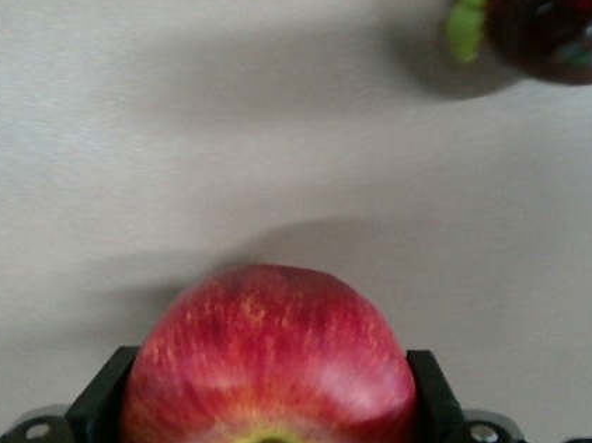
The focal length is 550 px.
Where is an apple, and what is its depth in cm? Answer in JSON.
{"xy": [271, 393], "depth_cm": 11.4}
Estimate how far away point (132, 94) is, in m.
0.178
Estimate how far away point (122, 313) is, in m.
0.189
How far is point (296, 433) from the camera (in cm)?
11.6
